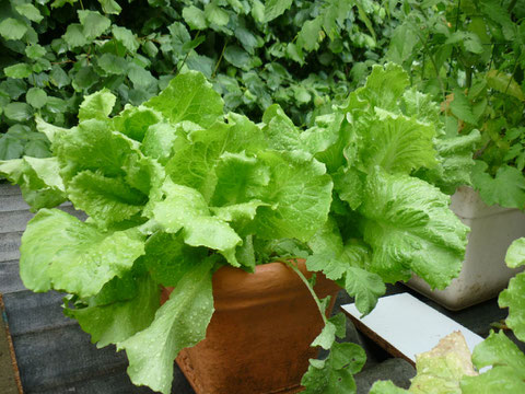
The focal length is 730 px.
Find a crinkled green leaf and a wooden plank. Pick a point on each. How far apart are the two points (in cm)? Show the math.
Crinkled green leaf: pixel (74, 254), depth ≈ 84.3 cm
Wooden plank: pixel (407, 326), depth ≈ 111.8 cm
Gap in the image plane ≈ 46.0 cm
Depth gap = 111.8 - 84.3 = 27.5 cm
Distance = √(gap in the image plane² + depth gap²) = √(46.0² + 27.5²) = 53.6 cm
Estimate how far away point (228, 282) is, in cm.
87.6
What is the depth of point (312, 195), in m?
0.888
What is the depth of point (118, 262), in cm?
83.2
